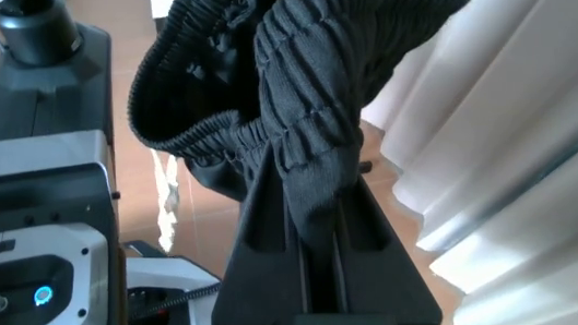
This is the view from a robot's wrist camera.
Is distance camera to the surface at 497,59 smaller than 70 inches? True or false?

True

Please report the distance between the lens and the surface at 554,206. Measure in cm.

Approximately 75.0 centimeters

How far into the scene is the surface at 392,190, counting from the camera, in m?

Approximately 1.314 meters

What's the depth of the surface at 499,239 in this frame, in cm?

Approximately 91.1 centimeters

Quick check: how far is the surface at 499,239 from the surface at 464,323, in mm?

Approximately 345 millimeters

